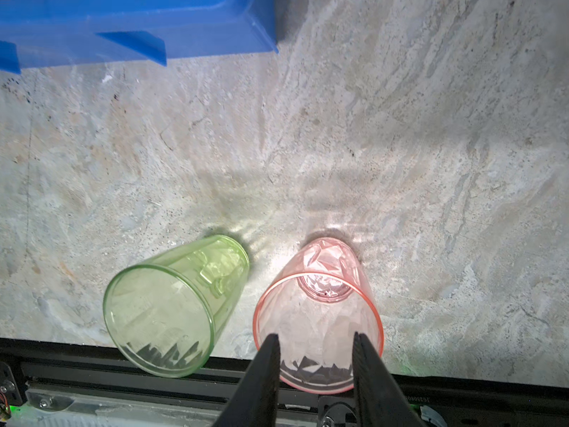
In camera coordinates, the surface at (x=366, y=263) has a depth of twenty-two centimetres.
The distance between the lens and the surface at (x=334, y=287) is twenty-four centimetres.
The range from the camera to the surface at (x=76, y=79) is twenty-six centimetres.
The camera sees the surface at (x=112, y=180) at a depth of twenty-seven centimetres.
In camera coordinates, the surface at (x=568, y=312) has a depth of nineteen centimetres.
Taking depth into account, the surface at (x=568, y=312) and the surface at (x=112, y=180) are forty-five centimetres apart.
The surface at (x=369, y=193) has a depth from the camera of twenty-one centimetres.
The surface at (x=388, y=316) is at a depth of twenty-three centimetres.
